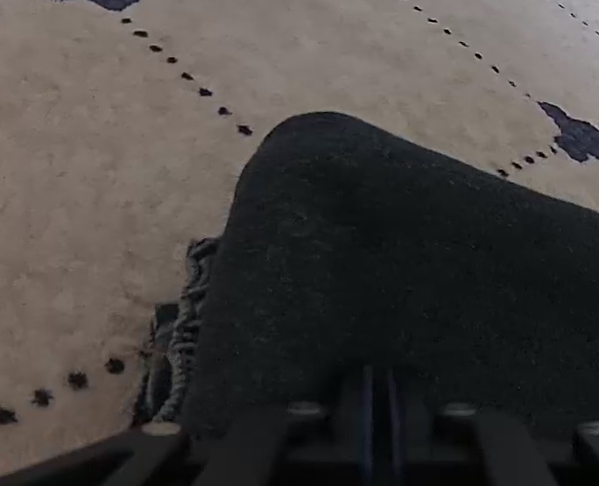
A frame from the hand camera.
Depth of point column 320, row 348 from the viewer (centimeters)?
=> The depth is 14.1 cm.
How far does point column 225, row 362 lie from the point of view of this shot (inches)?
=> That's 5.5 in.
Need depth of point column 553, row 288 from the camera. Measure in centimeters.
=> About 17.1 cm.
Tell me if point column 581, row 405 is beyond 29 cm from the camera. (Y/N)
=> N.
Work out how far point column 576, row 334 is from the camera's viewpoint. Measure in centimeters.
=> Estimated at 16.9 cm.
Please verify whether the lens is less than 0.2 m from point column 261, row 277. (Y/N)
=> Y.
